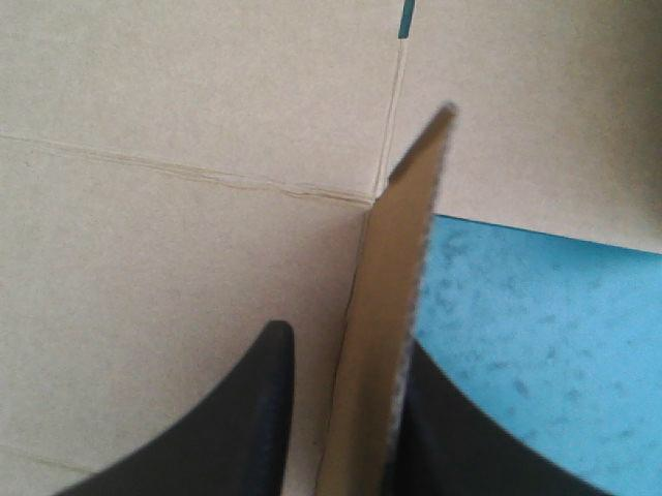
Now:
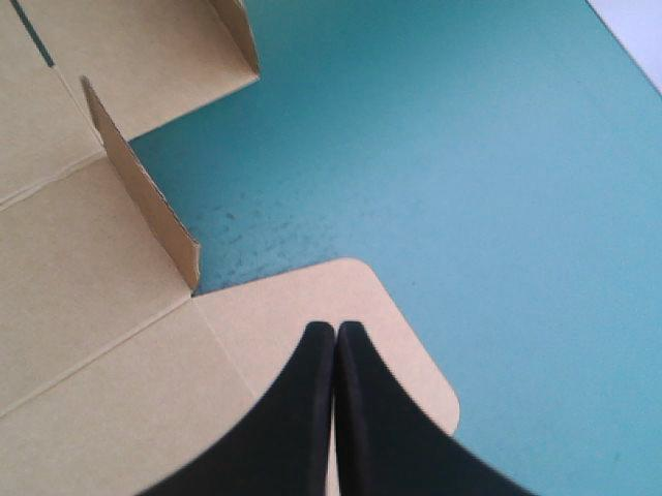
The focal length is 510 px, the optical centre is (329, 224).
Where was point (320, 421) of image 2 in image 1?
on the gripper
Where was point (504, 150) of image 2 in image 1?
out of view
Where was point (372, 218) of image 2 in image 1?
out of view
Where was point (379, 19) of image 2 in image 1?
out of view
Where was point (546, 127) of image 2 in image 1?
out of view
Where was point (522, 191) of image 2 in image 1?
out of view
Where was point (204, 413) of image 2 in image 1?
out of view
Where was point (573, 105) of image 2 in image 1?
out of view
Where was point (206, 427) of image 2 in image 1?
out of view
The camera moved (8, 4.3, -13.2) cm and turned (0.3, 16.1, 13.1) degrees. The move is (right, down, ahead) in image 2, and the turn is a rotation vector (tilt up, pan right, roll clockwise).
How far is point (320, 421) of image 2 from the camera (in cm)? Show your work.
Same point in image 1: it moves with the camera, so can't triangulate
Estimated depth ~ 7.8 cm
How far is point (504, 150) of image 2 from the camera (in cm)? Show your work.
Same point in image 1: out of view, so can't triangulate
Estimated depth ~ 34.8 cm
